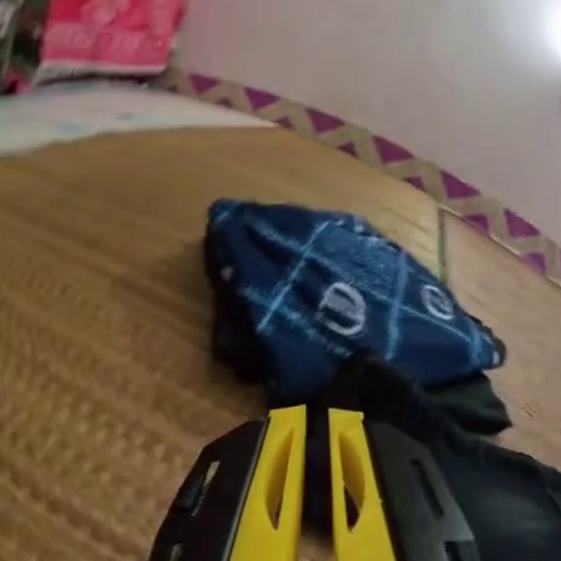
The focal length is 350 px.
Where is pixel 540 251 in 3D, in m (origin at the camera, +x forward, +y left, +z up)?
(1.690, -1.425, 0.275)

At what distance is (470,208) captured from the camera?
5.837 feet

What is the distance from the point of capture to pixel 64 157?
67.8cm

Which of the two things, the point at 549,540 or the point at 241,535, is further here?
the point at 549,540

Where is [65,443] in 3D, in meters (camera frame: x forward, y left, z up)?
(0.192, 0.146, -0.093)

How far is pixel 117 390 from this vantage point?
9.52 inches

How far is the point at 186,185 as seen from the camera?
26.46 inches

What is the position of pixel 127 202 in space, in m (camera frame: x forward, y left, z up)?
(0.538, 0.234, 0.132)

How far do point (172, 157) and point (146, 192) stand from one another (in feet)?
0.894

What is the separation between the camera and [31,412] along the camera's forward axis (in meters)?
0.204

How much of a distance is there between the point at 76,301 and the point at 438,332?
0.368 meters

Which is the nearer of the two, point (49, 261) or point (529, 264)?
point (49, 261)

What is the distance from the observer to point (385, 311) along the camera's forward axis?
351 millimetres

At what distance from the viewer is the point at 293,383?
255mm

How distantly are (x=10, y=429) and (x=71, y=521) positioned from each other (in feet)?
0.271

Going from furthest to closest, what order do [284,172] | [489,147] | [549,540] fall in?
[489,147]
[284,172]
[549,540]

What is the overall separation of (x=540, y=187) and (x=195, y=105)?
1.843 meters

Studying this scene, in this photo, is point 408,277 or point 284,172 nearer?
point 408,277

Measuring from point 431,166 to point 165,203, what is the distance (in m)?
1.633

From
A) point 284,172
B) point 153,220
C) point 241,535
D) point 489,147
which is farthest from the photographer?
point 489,147

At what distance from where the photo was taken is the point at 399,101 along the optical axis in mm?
1739

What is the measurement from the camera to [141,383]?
10.00 inches

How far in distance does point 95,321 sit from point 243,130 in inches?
53.42
